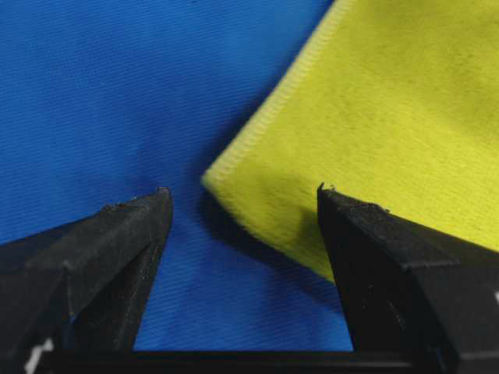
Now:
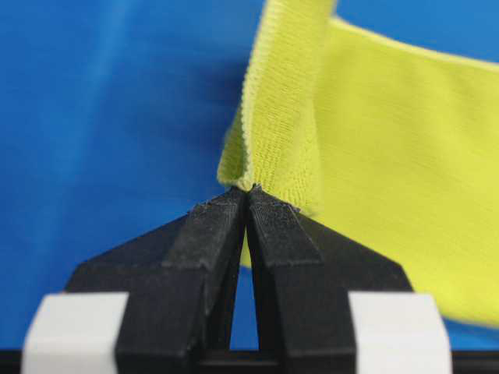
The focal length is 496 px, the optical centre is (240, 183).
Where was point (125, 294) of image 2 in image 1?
on the gripper
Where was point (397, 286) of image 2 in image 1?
on the gripper
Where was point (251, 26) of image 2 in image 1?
out of view
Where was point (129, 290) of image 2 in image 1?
on the gripper
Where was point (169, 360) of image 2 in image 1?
on the gripper
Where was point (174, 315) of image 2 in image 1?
on the gripper
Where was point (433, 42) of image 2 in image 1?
out of view
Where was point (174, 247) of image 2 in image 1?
on the gripper
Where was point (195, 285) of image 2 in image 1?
on the gripper
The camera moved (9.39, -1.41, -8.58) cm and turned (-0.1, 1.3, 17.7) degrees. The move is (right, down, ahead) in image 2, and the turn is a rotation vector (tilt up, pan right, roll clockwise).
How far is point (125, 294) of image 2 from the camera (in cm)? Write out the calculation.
Same point in image 1: it moves with the camera, so can't triangulate
Depth by eye ≈ 8.2 cm
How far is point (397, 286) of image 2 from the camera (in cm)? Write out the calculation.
Same point in image 1: it moves with the camera, so can't triangulate
Depth by eye ≈ 8.5 cm
